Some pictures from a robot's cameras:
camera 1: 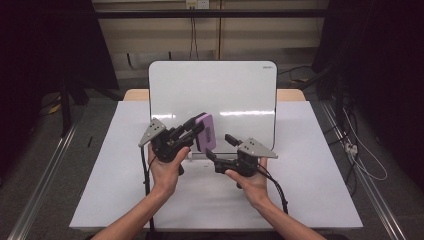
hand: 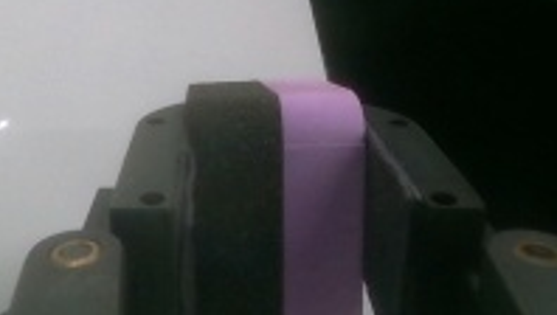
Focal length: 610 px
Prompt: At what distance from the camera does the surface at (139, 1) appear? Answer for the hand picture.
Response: I'd say 25.5 cm.

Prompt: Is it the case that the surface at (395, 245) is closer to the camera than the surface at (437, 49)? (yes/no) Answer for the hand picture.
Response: Yes.

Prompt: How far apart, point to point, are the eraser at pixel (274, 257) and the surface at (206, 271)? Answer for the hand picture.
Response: Straight line: 1.1 cm.

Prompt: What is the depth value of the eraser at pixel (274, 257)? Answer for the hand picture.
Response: It's about 9.6 cm away.

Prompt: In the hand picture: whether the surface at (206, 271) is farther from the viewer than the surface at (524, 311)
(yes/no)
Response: Yes.

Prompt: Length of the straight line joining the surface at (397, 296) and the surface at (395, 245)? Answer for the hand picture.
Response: Close to 0.6 cm.

